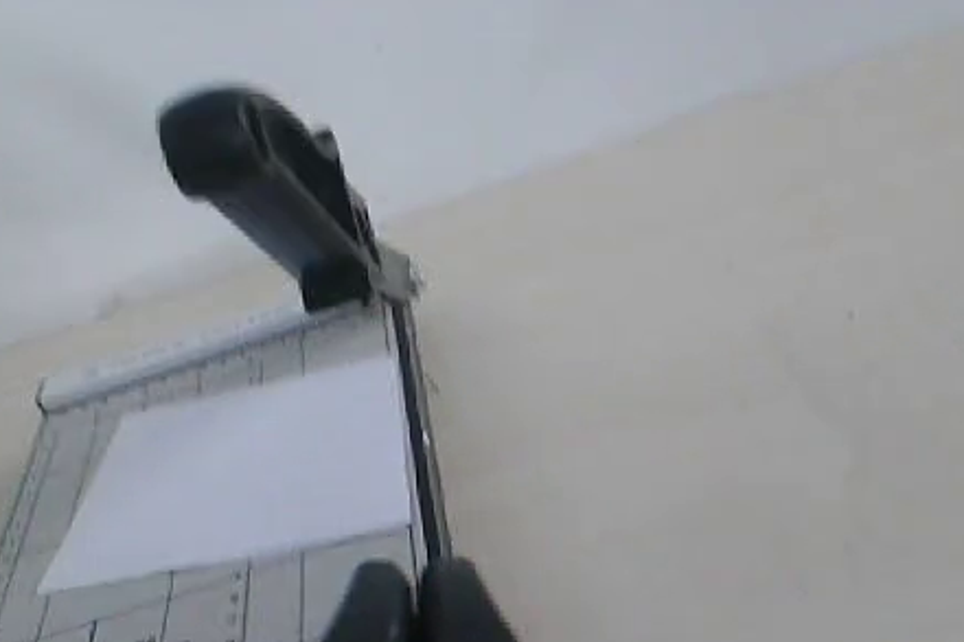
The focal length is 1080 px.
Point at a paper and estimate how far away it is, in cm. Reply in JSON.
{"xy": [283, 465], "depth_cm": 42.0}
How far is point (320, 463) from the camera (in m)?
0.414
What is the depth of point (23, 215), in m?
0.626
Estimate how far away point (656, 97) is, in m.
0.607
